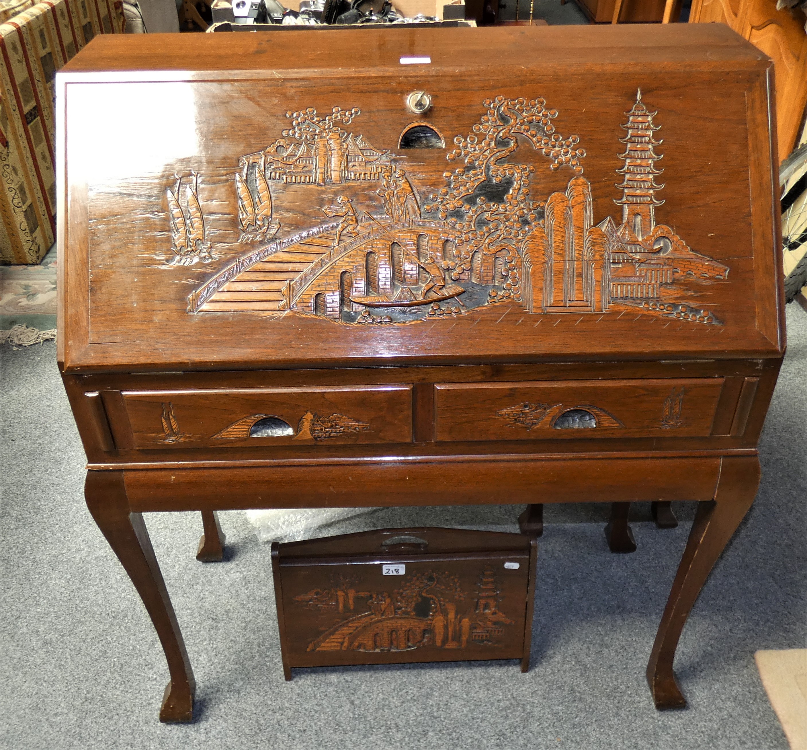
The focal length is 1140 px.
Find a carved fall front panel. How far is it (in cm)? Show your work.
Position in the image: (416, 223)
Edges: (87, 223), (746, 218)
Apparent size = √((746 − 87)² + (223 − 218)²) = 659 px
Real size ≈ 76.9 cm
Distance from the camera = focal length × real size / apparent size = 1140 × 76.9 / 659 = 133.0 cm
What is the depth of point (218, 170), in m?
1.326
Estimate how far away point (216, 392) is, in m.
1.332
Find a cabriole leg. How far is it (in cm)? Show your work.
Position in the image: (144, 583)
Edges: (101, 471), (190, 718)
Apparent size = √((190 − 101)² + (718 − 471)²) = 263 px
Real size ≈ 34.3 cm
Distance from the camera = focal length × real size / apparent size = 1140 × 34.3 / 263 = 148.7 cm
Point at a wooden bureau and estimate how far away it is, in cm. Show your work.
Position in the image: (419, 278)
Edges: (63, 284), (775, 273)
Apparent size = √((775 − 63)² + (284 − 273)²) = 712 px
Real size ≈ 83.2 cm
Distance from the camera = focal length × real size / apparent size = 1140 × 83.2 / 712 = 133.2 cm
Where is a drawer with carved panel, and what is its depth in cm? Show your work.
Position in the image: (259, 416)
Edges: (111, 419), (409, 414)
Apparent size = √((409 − 111)² + (419 − 414)²) = 298 px
Real size ≈ 35.4 cm
Distance from the camera = focal length × real size / apparent size = 1140 × 35.4 / 298 = 135.4 cm
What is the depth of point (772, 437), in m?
2.217
